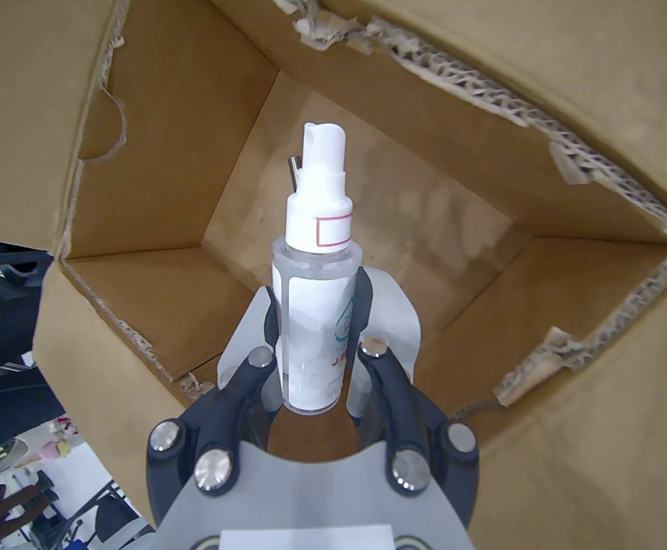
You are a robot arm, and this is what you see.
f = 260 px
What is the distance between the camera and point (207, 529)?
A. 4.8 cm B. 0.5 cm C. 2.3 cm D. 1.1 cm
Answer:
A.
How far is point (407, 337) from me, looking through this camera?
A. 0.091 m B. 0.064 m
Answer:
A.
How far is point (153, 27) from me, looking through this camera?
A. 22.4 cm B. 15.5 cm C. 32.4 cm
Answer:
B.
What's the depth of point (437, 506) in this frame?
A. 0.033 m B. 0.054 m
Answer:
B.
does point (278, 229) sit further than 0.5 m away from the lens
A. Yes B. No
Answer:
B.
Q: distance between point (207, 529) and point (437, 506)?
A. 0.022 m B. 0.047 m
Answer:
B.
